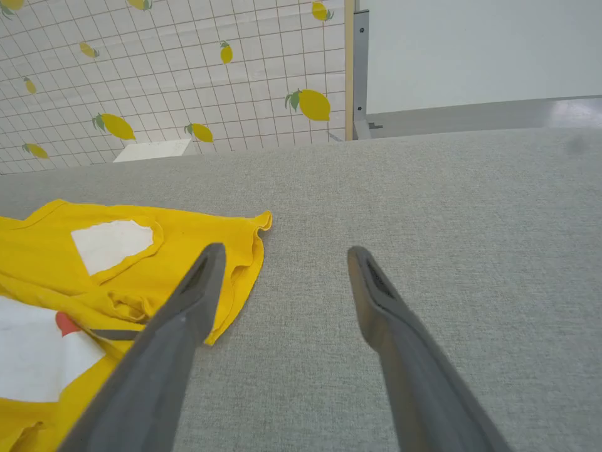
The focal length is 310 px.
Question: For this photo, is the point at (13, 270) or the point at (593, 149) closer to the camera? Answer in a sentence.
Answer: Depth-wise, of the point at (13, 270) and the point at (593, 149), the nearer is the point at (13, 270).

Question: For this photo, is the point at (119, 209) or the point at (246, 312) closer to the camera? Answer in a sentence.
Answer: Depth-wise, of the point at (119, 209) and the point at (246, 312), the nearer is the point at (246, 312).

Question: For this photo, is the point at (363, 231) or the point at (200, 194) closer to the camera? Answer in a sentence.
Answer: Depth-wise, of the point at (363, 231) and the point at (200, 194), the nearer is the point at (363, 231).

Question: Any idea how far the point at (200, 194) is from the point at (246, 312)? Round it. Answer in a sentence.
Answer: The Euclidean distance from the point at (200, 194) to the point at (246, 312) measures 16 centimeters.

Question: Report the depth value at the point at (24, 152). Round it. Answer in a sentence.
Answer: The scene depth at the point at (24, 152) is 96 centimeters.

Question: How far does the point at (13, 270) sit from the point at (119, 209)? Round it. Answer in a sentence.
Answer: The real-world distance between the point at (119, 209) and the point at (13, 270) is approximately 9 centimeters.

Question: Give the 3D distance separating the point at (24, 152) and the point at (363, 231). Round it. Answer in a sentence.
Answer: As the crow flies, the point at (24, 152) to the point at (363, 231) is 125 centimeters.

